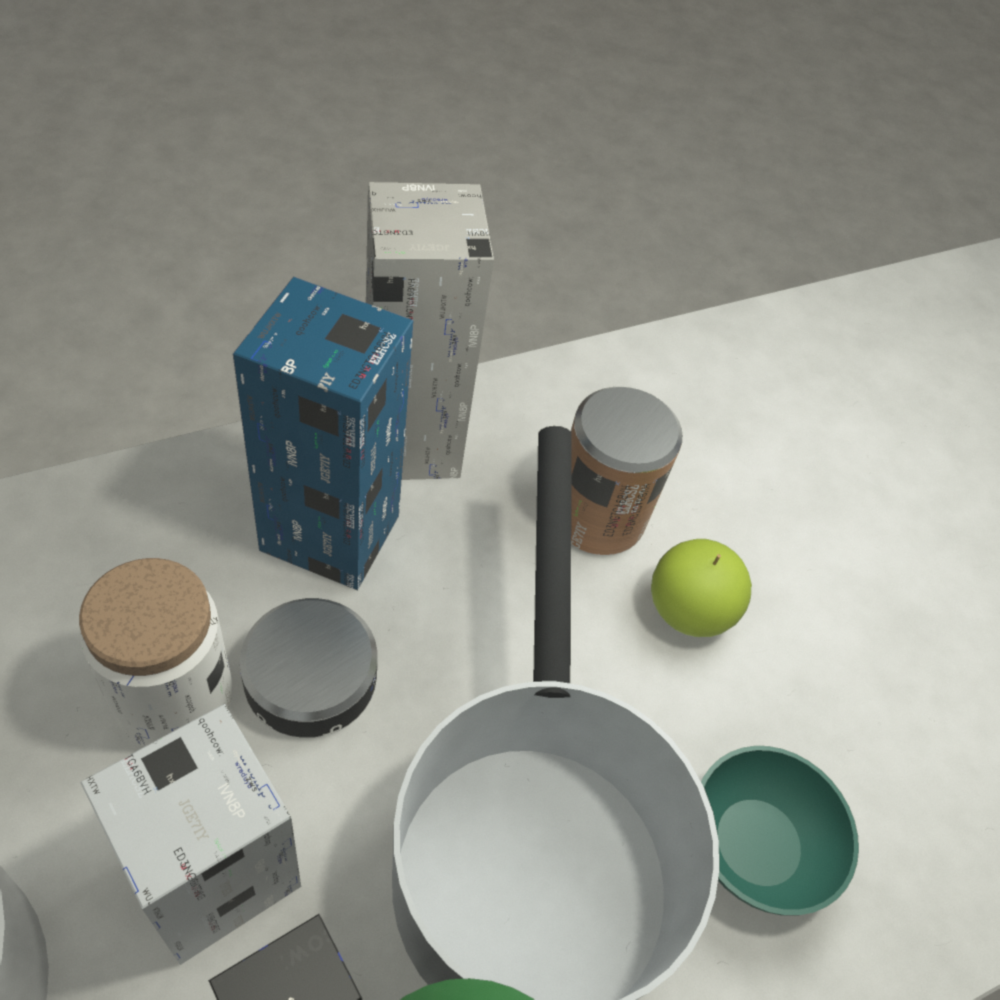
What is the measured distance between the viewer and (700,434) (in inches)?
32.05

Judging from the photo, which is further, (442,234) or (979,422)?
(979,422)

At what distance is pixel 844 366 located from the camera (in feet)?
2.893

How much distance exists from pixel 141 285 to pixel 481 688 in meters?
1.319

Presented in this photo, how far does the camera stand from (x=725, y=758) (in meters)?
0.614

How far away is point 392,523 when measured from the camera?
2.353 ft

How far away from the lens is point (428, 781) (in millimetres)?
585

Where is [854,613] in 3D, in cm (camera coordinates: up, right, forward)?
(-8.3, 26.0, 73.1)

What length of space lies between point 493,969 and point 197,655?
0.241 meters

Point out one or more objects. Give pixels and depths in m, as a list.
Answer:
- box (197, 832): 0.462 m
- can (309, 667): 0.615 m

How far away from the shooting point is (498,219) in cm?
194.0

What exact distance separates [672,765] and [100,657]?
31.5 centimetres

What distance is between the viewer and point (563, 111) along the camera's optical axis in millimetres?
2179

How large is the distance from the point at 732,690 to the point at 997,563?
0.259m

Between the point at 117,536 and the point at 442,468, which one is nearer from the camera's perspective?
the point at 117,536

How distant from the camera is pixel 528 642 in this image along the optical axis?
684 mm

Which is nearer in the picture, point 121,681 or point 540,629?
point 121,681

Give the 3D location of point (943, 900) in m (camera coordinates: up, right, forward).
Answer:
(-0.248, 0.274, 0.615)
